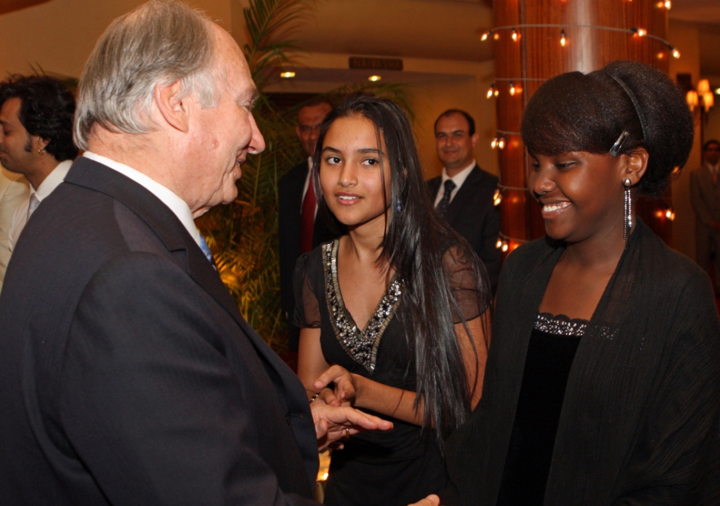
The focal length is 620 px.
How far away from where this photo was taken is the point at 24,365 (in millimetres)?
889

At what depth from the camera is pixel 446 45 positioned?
8.43 metres

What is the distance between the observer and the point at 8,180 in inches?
157

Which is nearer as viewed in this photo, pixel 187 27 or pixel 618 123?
pixel 187 27

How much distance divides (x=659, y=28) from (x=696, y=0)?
6.90 metres

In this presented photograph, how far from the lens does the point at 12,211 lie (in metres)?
3.68

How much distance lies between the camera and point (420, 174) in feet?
6.59

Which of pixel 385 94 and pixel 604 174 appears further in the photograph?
pixel 385 94

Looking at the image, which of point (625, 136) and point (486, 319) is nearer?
point (625, 136)

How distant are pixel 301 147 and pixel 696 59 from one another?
7.76 m

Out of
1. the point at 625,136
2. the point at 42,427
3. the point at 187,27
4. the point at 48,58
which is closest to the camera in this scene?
the point at 42,427

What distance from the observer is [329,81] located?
938 centimetres

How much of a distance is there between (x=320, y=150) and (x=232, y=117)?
1.01 m

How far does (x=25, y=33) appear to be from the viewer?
5.52 m

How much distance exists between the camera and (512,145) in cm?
253

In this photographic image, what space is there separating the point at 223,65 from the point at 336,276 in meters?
1.02

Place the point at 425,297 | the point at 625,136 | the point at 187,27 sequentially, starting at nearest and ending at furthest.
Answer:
the point at 187,27
the point at 625,136
the point at 425,297

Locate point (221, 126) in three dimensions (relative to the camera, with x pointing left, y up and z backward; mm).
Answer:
(257, 235, -1145)

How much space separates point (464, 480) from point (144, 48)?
1.25 metres

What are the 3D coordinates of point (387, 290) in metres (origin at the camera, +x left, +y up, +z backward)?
(-0.09, -0.12, -1.91)

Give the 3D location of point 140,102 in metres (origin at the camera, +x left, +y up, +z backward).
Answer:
(0.37, 0.26, -1.05)

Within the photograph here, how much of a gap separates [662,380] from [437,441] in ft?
2.35

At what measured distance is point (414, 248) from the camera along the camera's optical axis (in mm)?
1948
